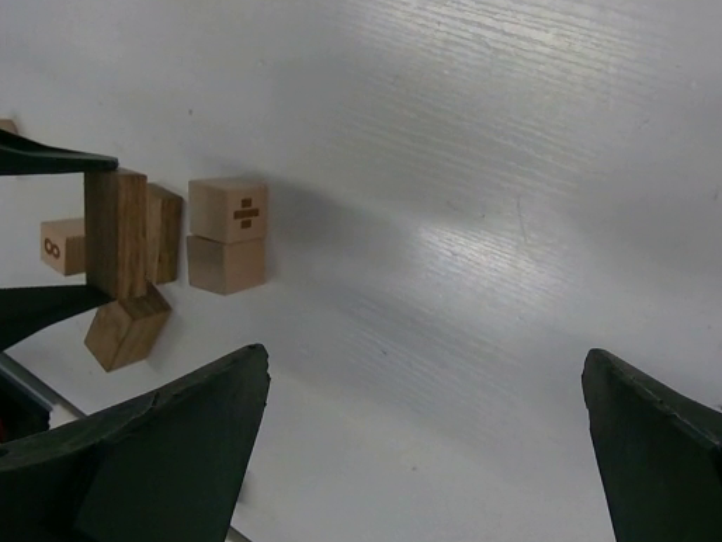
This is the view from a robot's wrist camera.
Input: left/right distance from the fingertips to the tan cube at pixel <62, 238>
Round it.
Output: Left: 25 cm
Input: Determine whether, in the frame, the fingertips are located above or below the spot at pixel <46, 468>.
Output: Above
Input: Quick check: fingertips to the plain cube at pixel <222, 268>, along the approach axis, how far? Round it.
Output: Approximately 12 cm
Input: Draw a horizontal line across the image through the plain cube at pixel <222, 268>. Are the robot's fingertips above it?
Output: No
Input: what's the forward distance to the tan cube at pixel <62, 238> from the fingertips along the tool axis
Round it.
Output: Approximately 18 cm
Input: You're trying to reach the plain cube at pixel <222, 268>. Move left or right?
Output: Left
